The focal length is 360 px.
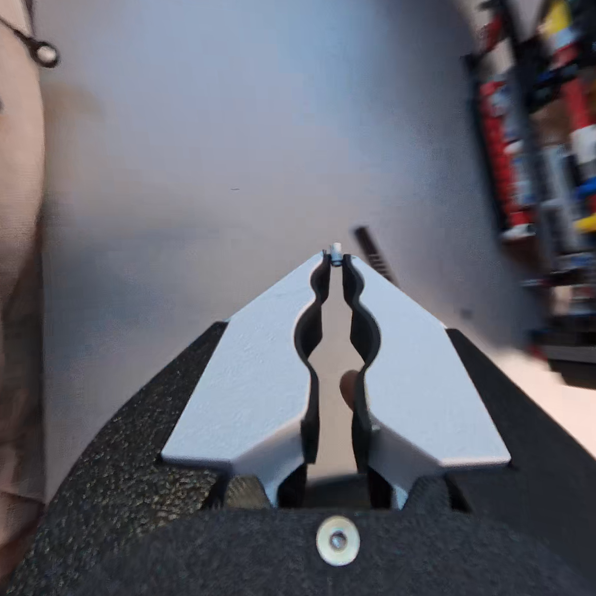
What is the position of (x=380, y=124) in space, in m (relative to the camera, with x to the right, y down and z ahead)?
(0.056, -0.111, 0.221)

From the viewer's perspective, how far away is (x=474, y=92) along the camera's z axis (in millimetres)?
220

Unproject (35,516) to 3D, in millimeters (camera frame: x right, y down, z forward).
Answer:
(-137, 117, 217)

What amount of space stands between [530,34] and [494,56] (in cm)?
4.2

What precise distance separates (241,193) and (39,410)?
162 millimetres

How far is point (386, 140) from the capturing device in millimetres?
220

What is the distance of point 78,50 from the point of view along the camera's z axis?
0.221 meters

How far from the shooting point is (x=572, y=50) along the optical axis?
14.8 centimetres

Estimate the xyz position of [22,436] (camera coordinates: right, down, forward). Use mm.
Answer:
(-139, 71, 208)

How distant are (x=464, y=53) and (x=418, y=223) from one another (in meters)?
0.123

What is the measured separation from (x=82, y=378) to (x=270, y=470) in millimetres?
178

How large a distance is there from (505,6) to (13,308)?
0.992ft

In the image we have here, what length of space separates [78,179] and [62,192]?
1.1 cm

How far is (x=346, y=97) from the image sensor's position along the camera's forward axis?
0.727 feet

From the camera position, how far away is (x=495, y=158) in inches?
8.02

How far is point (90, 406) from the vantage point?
210 mm

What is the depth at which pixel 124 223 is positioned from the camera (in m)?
0.216

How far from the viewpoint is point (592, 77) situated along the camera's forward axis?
0.466 feet
